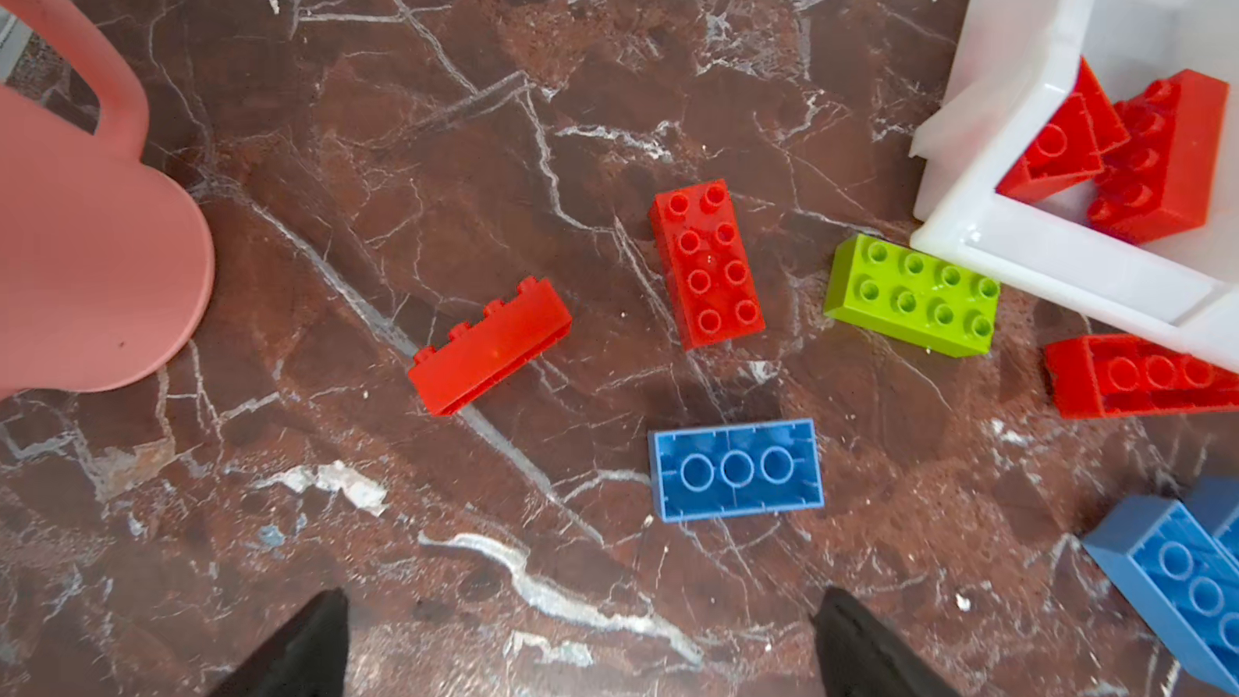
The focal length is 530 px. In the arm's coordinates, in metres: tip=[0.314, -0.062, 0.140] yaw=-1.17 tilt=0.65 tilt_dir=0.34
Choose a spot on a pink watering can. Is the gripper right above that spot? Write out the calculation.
Pink watering can: at (23, 256)
Where the gripper would land: (560, 512)
Offset right in the image ≈ -0.159 m
Offset up in the image ≈ 0.080 m
Image right, in the arm's axes = (cos(yaw), sin(yaw)) = (cos(-1.17), sin(-1.17)) = (0.390, -0.921)
Image up, in the arm's axes = (-sin(yaw), cos(yaw)) = (0.921, 0.390)
Move = offset right * image right + offset up * image up = -0.159 * (0.390, -0.921) + 0.080 * (0.921, 0.390) = (0.012, 0.178) m
Target = tip + move = (0.314, -0.062) + (0.012, 0.178) = (0.326, 0.116) m
Distance to move = sqrt(0.012^2 + 0.178^2) = 0.178 m
Lined up (within 0.02 m)? 0.178 >= 0.02, so no
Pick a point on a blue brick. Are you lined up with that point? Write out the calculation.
Blue brick: at (731, 471)
Where the gripper would land: (560, 512)
Offset right in the image ≈ 0.069 m
Offset up in the image ≈ 0.017 m
Image right, in the arm's axes = (cos(yaw), sin(yaw)) = (cos(-1.17), sin(-1.17)) = (0.390, -0.921)
Image up, in the arm's axes = (-sin(yaw), cos(yaw)) = (0.921, 0.390)
Move = offset right * image right + offset up * image up = 0.069 * (0.390, -0.921) + 0.017 * (0.921, 0.390) = (0.043, -0.057) m
Target = tip + move = (0.314, -0.062) + (0.043, -0.057) = (0.357, -0.119) m
Distance to move = sqrt(0.043^2 + (-0.057)^2) = 0.071 m
Lined up (within 0.02 m)? 0.071 >= 0.02, so no
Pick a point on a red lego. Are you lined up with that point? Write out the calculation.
Red lego: at (523, 328)
Where the gripper would land: (560, 512)
Offset right in the image ≈ -0.016 m
Offset up in the image ≈ 0.068 m
Image right, in the arm's axes = (cos(yaw), sin(yaw)) = (cos(-1.17), sin(-1.17)) = (0.390, -0.921)
Image up, in the arm's axes = (-sin(yaw), cos(yaw)) = (0.921, 0.390)
Move = offset right * image right + offset up * image up = -0.016 * (0.390, -0.921) + 0.068 * (0.921, 0.390) = (0.056, 0.041) m
Target = tip + move = (0.314, -0.062) + (0.056, 0.041) = (0.370, -0.021) m
Distance to move = sqrt(0.056^2 + 0.041^2) = 0.069 m
Lined up (within 0.02 m)? 0.069 >= 0.02, so no
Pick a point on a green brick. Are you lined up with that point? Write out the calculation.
Green brick: at (897, 292)
Where the gripper would land: (560, 512)
Offset right in the image ≈ 0.143 m
Offset up in the image ≈ 0.086 m
Image right, in the arm's axes = (cos(yaw), sin(yaw)) = (cos(-1.17), sin(-1.17)) = (0.390, -0.921)
Image up, in the arm's axes = (-sin(yaw), cos(yaw)) = (0.921, 0.390)
Move = offset right * image right + offset up * image up = 0.143 * (0.390, -0.921) + 0.086 * (0.921, 0.390) = (0.135, -0.098) m
Target = tip + move = (0.314, -0.062) + (0.135, -0.098) = (0.449, -0.160) m
Distance to move = sqrt(0.135^2 + (-0.098)^2) = 0.167 m
Lined up (within 0.02 m)? 0.167 >= 0.02, so no
